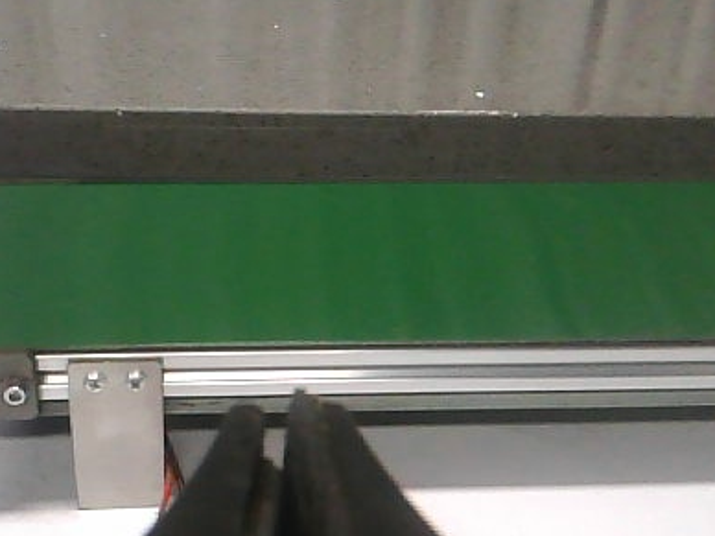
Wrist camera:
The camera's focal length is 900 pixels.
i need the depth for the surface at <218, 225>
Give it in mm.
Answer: 413
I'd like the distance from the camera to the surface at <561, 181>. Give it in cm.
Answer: 53
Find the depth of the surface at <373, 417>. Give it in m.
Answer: 0.41
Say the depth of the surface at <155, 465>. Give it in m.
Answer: 0.34
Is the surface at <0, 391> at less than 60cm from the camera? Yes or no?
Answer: yes
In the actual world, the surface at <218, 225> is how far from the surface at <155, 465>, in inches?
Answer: 5
